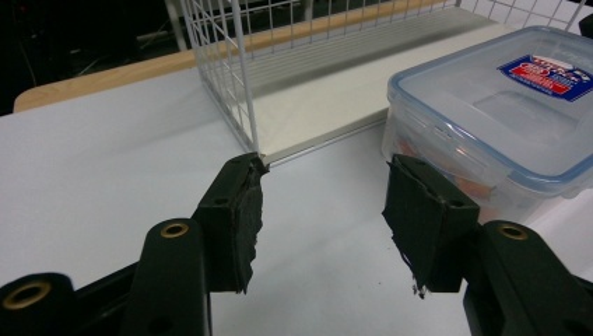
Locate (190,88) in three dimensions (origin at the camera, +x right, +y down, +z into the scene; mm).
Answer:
(-120, -90, 344)

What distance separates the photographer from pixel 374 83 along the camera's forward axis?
31.3 centimetres

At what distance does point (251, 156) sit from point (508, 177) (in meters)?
0.137

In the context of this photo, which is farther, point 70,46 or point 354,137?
point 70,46

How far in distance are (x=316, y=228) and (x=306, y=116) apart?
11.0 centimetres

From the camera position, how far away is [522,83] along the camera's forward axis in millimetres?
208

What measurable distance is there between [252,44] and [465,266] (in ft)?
1.346

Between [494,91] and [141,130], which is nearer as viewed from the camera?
[494,91]

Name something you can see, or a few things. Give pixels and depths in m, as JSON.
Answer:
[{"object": "container", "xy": [504, 105], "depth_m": 0.195}]

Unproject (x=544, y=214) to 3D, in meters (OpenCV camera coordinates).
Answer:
(0.177, 0.033, 0.215)

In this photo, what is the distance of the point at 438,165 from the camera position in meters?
0.198

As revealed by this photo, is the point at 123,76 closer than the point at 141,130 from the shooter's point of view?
No

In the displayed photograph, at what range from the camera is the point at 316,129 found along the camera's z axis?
26.5 cm

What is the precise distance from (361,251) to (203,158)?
0.153 m

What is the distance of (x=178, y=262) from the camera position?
6.1 cm

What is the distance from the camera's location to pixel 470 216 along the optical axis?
7.2cm

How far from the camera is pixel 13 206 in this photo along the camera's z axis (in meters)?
0.234

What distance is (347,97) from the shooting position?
297 millimetres
